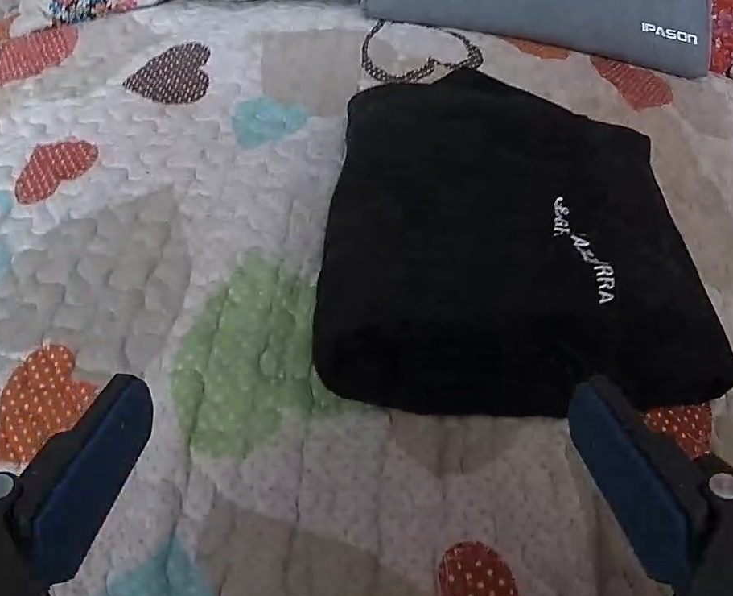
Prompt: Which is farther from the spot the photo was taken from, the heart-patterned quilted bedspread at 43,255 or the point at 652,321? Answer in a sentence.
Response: Between the heart-patterned quilted bedspread at 43,255 and the point at 652,321, the more distant from the lens is the heart-patterned quilted bedspread at 43,255.

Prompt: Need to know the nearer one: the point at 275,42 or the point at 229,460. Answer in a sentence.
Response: From the camera's viewpoint, the closer of the point at 275,42 and the point at 229,460 is the point at 229,460.

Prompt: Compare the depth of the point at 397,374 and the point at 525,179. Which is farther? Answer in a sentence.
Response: Between the point at 397,374 and the point at 525,179, the object deeper in the scene is the point at 525,179.

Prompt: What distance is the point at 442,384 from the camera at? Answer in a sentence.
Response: The camera sees the point at 442,384 at a depth of 17.5 cm.

